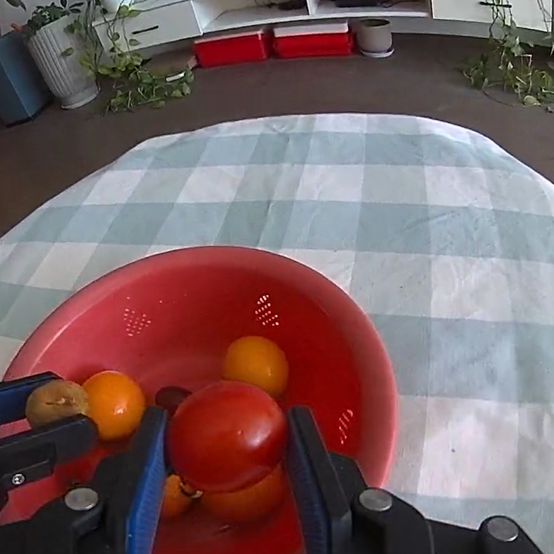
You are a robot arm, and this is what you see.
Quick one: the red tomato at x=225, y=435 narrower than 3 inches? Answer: Yes.
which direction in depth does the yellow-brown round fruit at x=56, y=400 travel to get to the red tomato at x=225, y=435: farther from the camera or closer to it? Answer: closer
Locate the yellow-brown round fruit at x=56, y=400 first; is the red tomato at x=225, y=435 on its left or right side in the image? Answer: right
